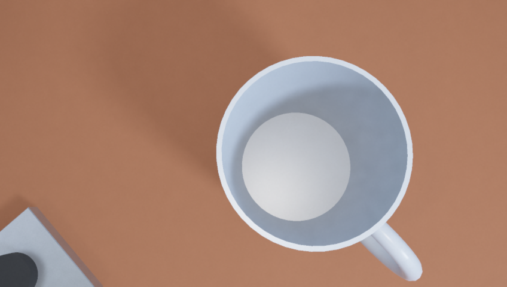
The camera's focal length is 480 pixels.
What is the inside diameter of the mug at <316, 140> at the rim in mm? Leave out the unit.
85
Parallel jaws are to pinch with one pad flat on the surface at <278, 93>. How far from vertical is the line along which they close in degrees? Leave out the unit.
86
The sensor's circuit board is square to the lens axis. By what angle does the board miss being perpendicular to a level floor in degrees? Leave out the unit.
83
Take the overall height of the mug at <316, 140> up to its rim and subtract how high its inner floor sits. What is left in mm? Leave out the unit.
95
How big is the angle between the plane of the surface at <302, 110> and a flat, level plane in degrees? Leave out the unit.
79
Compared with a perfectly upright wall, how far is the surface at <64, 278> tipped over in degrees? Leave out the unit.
90
